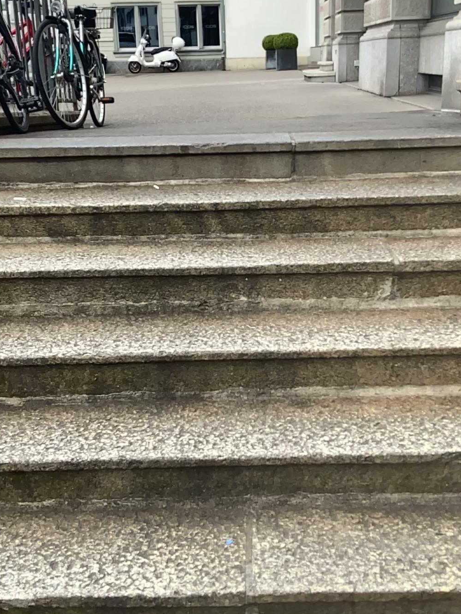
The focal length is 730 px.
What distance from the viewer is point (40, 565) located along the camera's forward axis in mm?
1898

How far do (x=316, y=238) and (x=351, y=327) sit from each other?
0.52 meters

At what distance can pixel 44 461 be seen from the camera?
2135 mm

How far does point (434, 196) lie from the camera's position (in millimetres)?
2879

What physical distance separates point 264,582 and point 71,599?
0.48 m

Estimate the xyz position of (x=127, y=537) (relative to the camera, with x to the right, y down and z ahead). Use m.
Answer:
(-0.27, 0.61, 1.97)

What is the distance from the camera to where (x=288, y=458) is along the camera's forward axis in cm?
210

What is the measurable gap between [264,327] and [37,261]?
895 millimetres

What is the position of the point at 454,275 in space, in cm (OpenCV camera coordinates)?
(82, -11, 265)

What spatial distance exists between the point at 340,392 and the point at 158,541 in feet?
2.37

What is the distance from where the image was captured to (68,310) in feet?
8.45

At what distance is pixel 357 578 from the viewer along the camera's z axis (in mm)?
1801

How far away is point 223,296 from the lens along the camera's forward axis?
103 inches

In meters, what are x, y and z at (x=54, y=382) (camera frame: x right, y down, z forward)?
(-0.57, 0.25, 2.41)

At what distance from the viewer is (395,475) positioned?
2112mm

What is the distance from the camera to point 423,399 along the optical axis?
7.37 ft

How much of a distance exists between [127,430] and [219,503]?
0.36 metres
